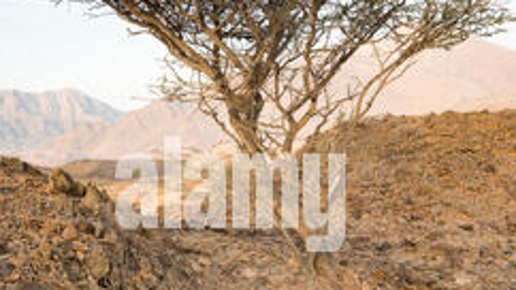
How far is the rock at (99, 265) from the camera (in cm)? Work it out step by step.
Edges: (98, 243), (98, 283)
Real size ≈ 34.7 cm
Apparent size = 283 - 243 = 40 px
Focal length ≈ 490 px
Distance from the camera = focal length * real size / apparent size = 490 * 34.7 / 40 = 425.1 cm
